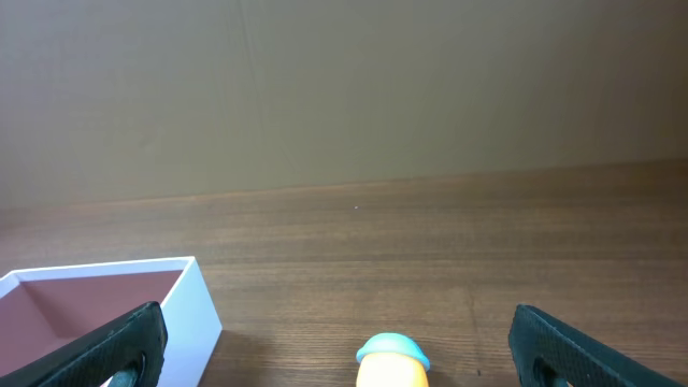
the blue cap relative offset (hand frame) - Right: 35 millimeters, down: 138 millimeters and forward: 116 millimeters.
